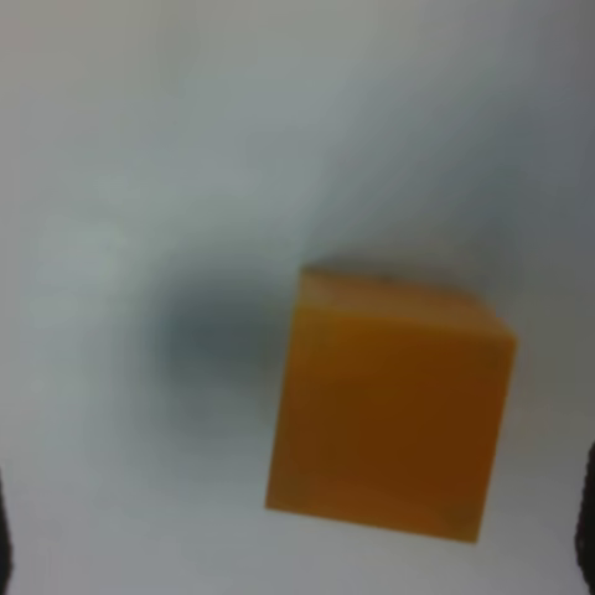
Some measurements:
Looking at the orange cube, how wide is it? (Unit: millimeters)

37

